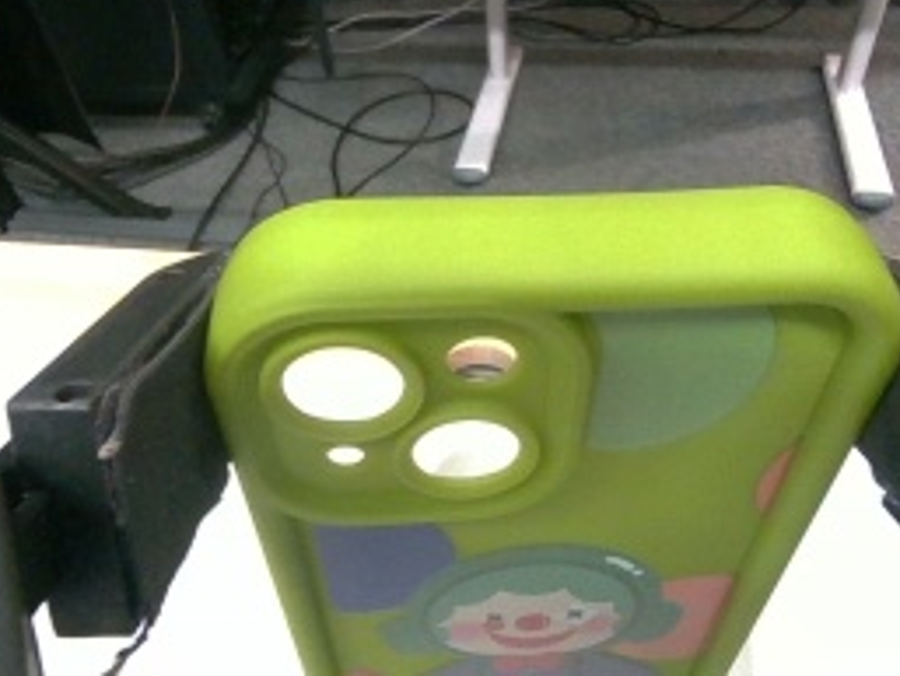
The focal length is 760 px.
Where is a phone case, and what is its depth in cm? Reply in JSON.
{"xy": [544, 387], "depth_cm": 7.9}
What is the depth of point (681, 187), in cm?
150.2
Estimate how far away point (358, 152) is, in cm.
163.9
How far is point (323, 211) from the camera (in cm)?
7.9
